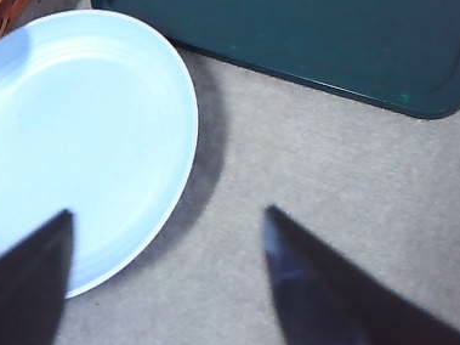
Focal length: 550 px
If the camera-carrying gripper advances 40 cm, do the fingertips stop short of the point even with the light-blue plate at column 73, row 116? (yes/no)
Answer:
no
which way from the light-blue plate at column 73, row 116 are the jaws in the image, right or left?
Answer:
right
